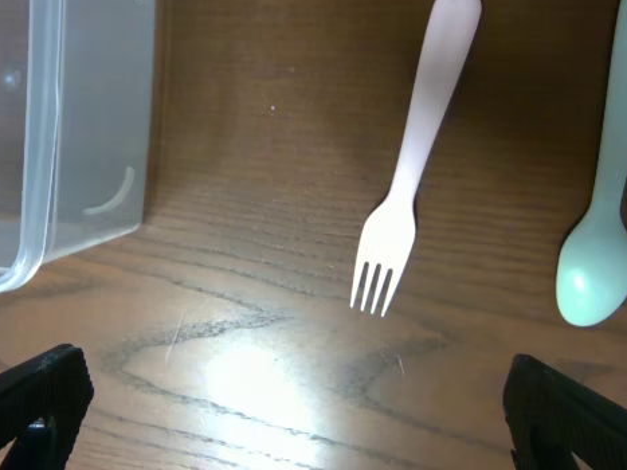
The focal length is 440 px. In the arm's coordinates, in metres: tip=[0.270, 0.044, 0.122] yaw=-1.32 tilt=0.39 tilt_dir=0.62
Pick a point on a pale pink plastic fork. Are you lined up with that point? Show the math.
Pale pink plastic fork: at (388, 235)
Where the gripper would land: (328, 277)
Offset right in the image ≈ 0.031 m
Offset up in the image ≈ 0.023 m
Image right, in the arm's axes = (cos(yaw), sin(yaw)) = (cos(-1.32), sin(-1.32)) = (0.248, -0.969)
Image up, in the arm's axes = (-sin(yaw), cos(yaw)) = (0.969, 0.248)
Move = offset right × image right + offset up × image up = 0.031 × (0.248, -0.969) + 0.023 × (0.969, 0.248) = (0.030, -0.024) m
Target = tip + move = (0.270, 0.044) + (0.030, -0.024) = (0.300, 0.020) m
Distance to move = √(0.030² + (-0.024)²) = 0.038 m
Lined up (within 0.02 m)? 0.038 ≥ 0.02, so no
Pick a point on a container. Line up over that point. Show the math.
Container: at (8, 73)
Where the gripper would land: (328, 277)
Offset right in the image ≈ -0.179 m
Offset up in the image ≈ 0.110 m
Image right, in the arm's axes = (cos(yaw), sin(yaw)) = (cos(-1.32), sin(-1.32)) = (0.248, -0.969)
Image up, in the arm's axes = (-sin(yaw), cos(yaw)) = (0.969, 0.248)
Move = offset right × image right + offset up × image up = -0.179 × (0.248, -0.969) + 0.110 × (0.969, 0.248) = (0.062, 0.201) m
Target = tip + move = (0.270, 0.044) + (0.062, 0.201) = (0.332, 0.245) m
Distance to move = √(0.062² + 0.201²) = 0.210 m
Already lined up (within 0.02 m)? 0.210 ≥ 0.02, so no
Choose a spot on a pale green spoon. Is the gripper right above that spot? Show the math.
Pale green spoon: at (596, 267)
Where the gripper would land: (328, 277)
Offset right in the image ≈ 0.124 m
Offset up in the image ≈ 0.010 m
Image right, in the arm's axes = (cos(yaw), sin(yaw)) = (cos(-1.32), sin(-1.32)) = (0.248, -0.969)
Image up, in the arm's axes = (-sin(yaw), cos(yaw)) = (0.969, 0.248)
Move = offset right × image right + offset up × image up = 0.124 × (0.248, -0.969) + 0.010 × (0.969, 0.248) = (0.040, -0.118) m
Target = tip + move = (0.270, 0.044) + (0.040, -0.118) = (0.310, -0.074) m
Distance to move = √(0.040² + (-0.118)²) = 0.125 m
Lined up (within 0.02 m)? 0.125 ≥ 0.02, so no
